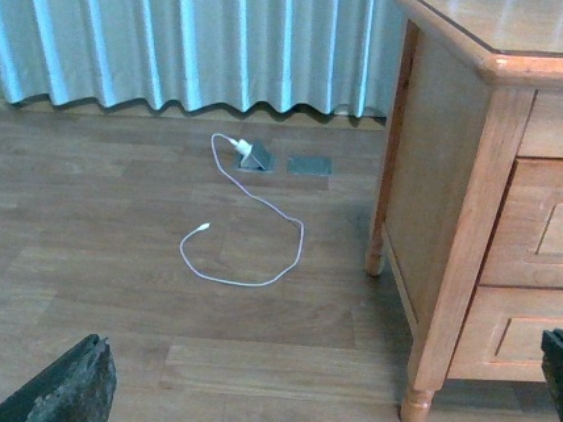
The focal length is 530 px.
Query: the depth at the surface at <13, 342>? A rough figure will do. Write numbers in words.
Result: eighty-four centimetres
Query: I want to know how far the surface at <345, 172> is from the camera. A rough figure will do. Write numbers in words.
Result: one hundred forty-nine centimetres
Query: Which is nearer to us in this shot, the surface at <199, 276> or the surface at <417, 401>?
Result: the surface at <417, 401>
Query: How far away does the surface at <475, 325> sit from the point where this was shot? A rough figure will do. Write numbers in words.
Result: fifty-nine centimetres
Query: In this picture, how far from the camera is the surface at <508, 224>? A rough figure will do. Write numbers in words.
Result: fifty-three centimetres
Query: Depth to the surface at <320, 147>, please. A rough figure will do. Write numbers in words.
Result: one hundred sixty-six centimetres
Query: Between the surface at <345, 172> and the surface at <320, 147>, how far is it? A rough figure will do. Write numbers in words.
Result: twenty centimetres
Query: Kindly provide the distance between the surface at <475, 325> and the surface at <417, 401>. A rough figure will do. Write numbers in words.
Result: sixteen centimetres
